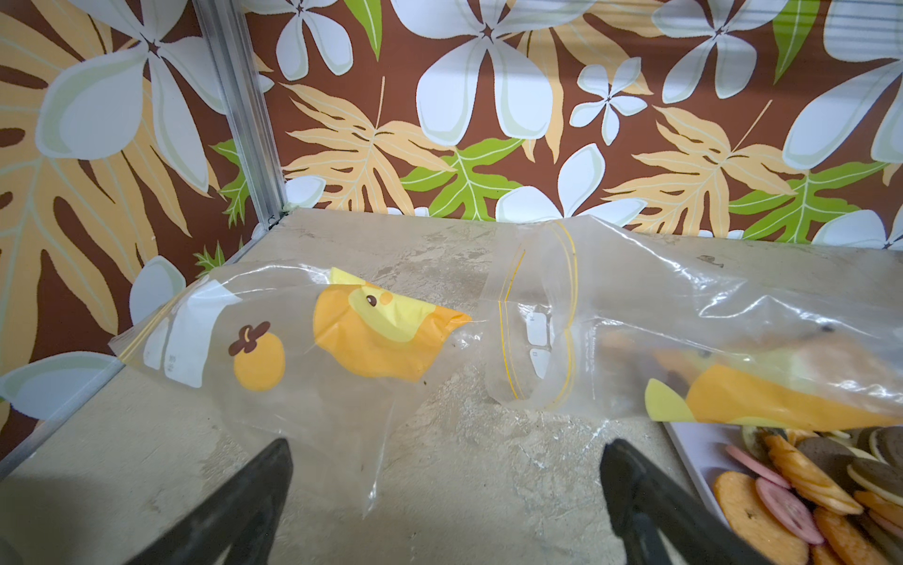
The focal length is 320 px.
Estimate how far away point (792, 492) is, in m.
0.175
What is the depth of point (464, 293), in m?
0.337
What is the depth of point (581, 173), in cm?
47.1
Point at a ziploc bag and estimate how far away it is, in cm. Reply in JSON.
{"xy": [625, 330], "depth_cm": 18.9}
